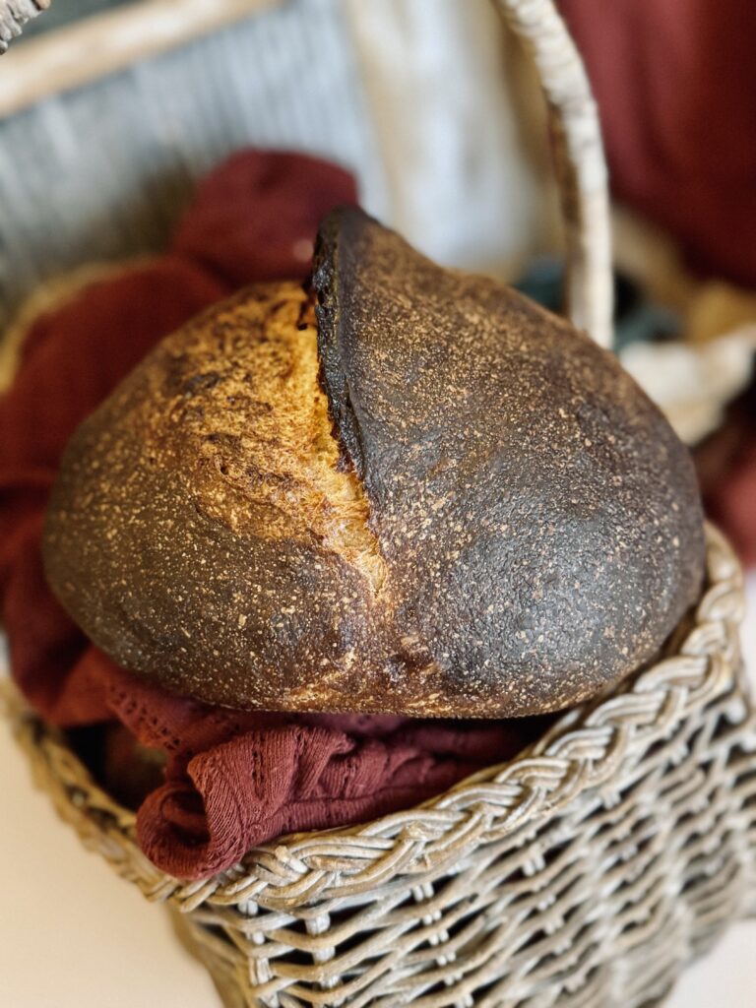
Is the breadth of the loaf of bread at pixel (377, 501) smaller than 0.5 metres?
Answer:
yes
